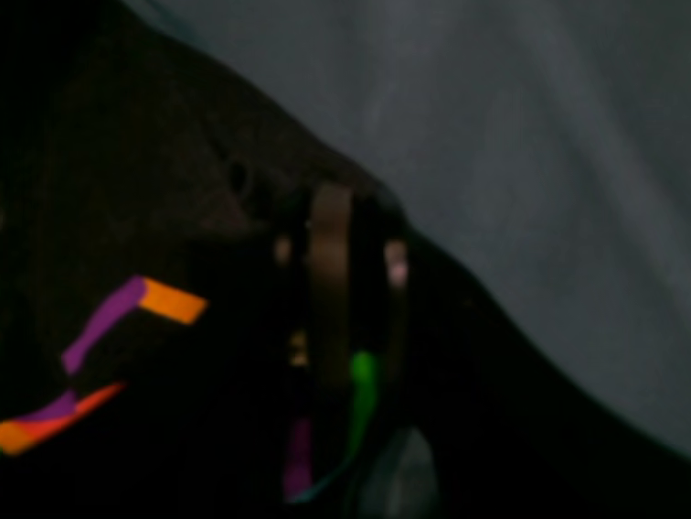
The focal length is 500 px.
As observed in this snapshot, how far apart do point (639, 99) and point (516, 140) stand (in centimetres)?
2.4

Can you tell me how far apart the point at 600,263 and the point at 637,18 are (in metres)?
0.05

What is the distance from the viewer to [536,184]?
0.11 meters

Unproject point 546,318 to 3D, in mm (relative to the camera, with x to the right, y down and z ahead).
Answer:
(43, 13, 108)

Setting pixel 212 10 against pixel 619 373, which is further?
pixel 212 10

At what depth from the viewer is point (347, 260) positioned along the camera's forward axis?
9.0 cm

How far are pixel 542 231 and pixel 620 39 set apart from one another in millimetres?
40

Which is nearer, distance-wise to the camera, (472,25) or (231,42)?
(472,25)

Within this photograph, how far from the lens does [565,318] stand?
0.11 metres

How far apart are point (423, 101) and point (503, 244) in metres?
0.04

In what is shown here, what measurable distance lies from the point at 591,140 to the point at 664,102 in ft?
0.04

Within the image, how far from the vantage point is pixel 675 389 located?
9.4cm

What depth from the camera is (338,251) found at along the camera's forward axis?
3.55 inches

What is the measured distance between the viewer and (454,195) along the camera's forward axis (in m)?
0.12

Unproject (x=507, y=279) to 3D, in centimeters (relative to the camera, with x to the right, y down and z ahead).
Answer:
(3.7, 0.4, 11.3)

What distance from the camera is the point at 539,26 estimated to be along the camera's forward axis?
0.10m

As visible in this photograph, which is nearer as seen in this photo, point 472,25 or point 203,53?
point 472,25

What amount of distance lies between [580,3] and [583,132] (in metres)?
0.03

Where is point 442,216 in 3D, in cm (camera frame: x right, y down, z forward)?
(2.4, -1.1, 12.2)

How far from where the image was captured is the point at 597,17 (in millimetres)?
97

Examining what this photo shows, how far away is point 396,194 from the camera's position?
0.430 feet
